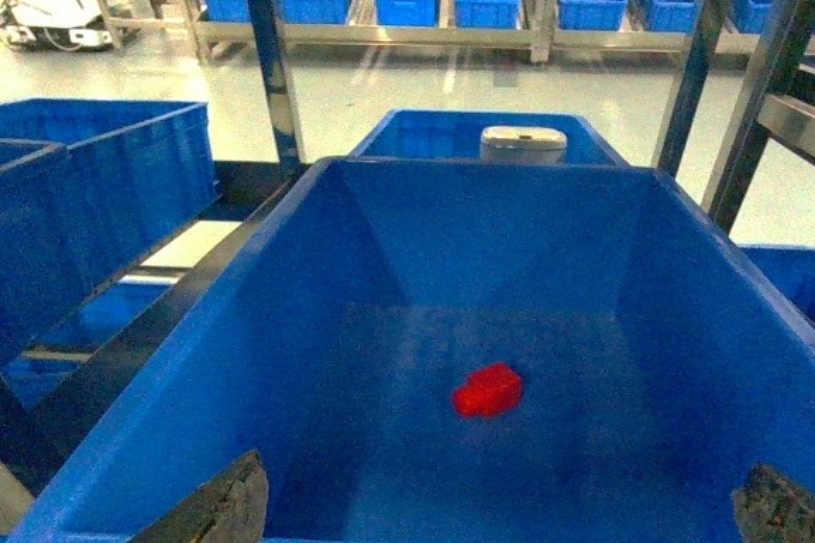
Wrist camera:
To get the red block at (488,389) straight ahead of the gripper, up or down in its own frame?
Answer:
down
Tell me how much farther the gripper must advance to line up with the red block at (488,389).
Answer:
0.331 metres
